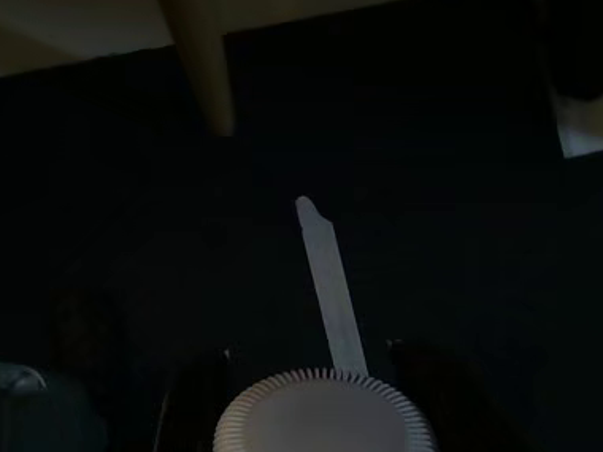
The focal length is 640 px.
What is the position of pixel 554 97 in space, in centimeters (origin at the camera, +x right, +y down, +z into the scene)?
(25.9, -13.2, 68.5)

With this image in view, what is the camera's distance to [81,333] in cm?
59.1

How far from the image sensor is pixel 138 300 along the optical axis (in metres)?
0.602

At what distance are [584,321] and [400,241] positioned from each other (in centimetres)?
21.0

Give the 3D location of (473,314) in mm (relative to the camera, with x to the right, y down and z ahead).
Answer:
(172, 90, 653)

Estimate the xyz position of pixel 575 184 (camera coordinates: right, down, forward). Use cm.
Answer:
(28.2, -4.2, 68.6)

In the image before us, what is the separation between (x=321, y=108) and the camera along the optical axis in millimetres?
645

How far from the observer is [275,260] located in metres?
0.627

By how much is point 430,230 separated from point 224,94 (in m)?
0.251

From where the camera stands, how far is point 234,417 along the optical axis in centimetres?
7.4

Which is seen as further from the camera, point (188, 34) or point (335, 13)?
point (335, 13)

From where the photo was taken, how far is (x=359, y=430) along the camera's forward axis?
0.073 meters

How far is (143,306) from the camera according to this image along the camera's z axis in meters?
0.602

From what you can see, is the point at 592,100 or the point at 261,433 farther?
the point at 592,100

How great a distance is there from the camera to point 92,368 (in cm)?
58.7

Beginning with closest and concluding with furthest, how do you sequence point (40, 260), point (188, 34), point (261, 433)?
point (261, 433) < point (188, 34) < point (40, 260)

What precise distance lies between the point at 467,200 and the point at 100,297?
37.7 cm

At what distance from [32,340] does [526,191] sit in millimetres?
512

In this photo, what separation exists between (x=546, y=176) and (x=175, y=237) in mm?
385

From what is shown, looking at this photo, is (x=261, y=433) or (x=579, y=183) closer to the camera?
(x=261, y=433)

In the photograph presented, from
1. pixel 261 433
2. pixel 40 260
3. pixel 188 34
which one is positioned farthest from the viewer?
pixel 40 260

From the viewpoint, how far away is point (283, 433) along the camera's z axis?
7.1 cm

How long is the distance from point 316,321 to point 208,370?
0.541 metres
